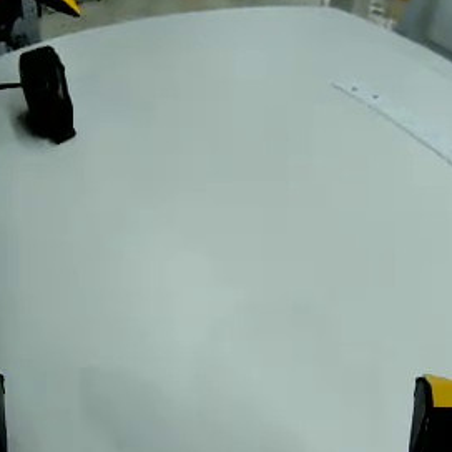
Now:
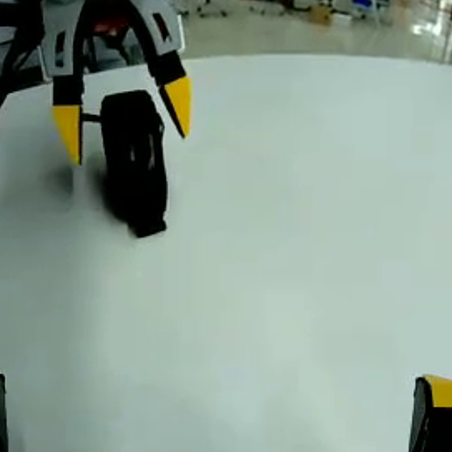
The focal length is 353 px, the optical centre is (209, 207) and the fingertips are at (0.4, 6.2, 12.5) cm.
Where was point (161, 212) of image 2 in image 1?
[71, 124]
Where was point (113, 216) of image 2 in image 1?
[35, 138]
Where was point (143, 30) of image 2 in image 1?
out of view
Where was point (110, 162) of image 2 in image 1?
[29, 98]
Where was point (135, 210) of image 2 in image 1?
[52, 129]
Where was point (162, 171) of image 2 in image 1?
[68, 100]
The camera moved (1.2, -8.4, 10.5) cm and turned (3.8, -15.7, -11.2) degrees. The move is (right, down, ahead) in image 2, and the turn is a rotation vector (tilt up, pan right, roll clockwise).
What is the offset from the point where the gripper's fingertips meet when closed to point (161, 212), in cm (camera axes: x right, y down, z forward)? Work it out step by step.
In image 1: (71, 124)
Lens distortion: too large to triangulate
Depth by eye ≈ 27.3 cm
Right of the camera = (x - centre x) * depth / focal length = (161 - 209) * 27.3 / 353 = -3.7 cm
Down from the camera = (y - centre y) * depth / focal length = (212 - 207) * 27.3 / 353 = 0.4 cm
From the fingertips = (right, down, depth) - fingertips = (-3.7, 0.4, 27.3) - (0.4, 6.2, 12.5) = (-4.1, -5.8, 14.8) cm
Between the fingers? no
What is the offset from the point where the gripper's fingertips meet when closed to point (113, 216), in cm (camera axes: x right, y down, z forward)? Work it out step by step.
In image 1: (35, 138)
Lens distortion: too large to triangulate
Depth by eye ≈ 28.1 cm
Right of the camera ≈ -7.9 cm
Down from the camera ≈ 0.7 cm
From the fingertips = (right, down, depth) - fingertips = (-7.9, 0.7, 28.1) - (0.4, 6.2, 12.5) = (-8.3, -5.5, 15.6) cm
Between the fingers? no
